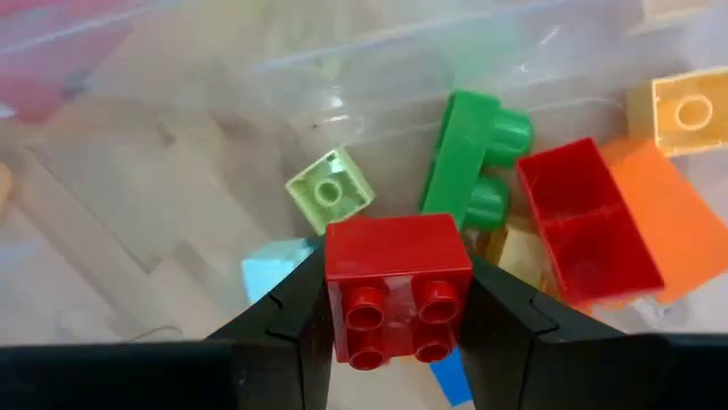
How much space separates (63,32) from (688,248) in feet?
1.130

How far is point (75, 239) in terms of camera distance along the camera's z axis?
25.3cm

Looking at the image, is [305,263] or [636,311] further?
[636,311]

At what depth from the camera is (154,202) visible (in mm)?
235

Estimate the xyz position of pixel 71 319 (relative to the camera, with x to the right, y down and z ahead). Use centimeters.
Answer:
(-21.3, 8.5, 27.0)

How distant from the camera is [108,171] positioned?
0.237 metres

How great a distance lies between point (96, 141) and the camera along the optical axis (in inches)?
9.21

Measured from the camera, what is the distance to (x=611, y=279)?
13.7 centimetres

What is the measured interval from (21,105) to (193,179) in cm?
13.0

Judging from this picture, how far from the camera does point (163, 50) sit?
21.2cm

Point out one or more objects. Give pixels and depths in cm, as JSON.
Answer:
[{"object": "red block", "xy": [398, 285], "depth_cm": 8.1}]

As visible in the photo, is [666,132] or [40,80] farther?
[40,80]

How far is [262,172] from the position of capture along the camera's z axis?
21.6 cm

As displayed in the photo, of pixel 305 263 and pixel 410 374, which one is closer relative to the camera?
pixel 305 263

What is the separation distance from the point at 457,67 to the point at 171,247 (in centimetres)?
20.4

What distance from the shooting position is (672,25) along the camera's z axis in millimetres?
164

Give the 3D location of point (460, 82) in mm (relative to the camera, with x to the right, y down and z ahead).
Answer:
(50, -61, 186)

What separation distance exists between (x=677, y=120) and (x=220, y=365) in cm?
19.3
